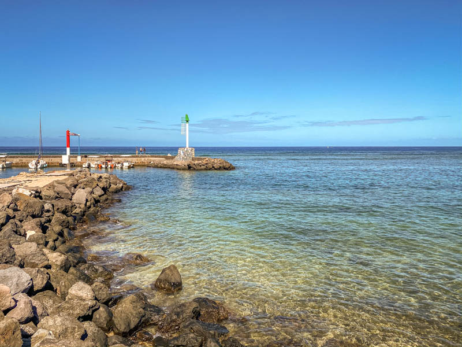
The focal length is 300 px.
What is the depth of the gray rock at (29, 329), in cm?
566.0
